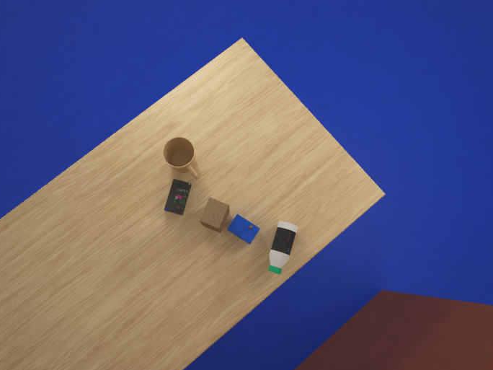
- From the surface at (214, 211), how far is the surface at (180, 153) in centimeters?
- 21.1 centimetres.
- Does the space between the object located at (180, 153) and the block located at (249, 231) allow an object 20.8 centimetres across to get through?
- No.
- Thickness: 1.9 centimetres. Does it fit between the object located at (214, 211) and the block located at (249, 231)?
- No.
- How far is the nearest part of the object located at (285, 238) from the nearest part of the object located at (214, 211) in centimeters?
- 12.0 centimetres.
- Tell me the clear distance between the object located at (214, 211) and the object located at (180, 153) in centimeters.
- 6.4 centimetres.
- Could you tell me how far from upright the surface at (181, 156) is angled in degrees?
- 90°.
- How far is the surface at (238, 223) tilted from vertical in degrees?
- 90°.
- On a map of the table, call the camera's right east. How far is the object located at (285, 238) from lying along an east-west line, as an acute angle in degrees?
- 73°.
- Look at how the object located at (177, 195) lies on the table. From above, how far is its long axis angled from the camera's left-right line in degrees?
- 75°.
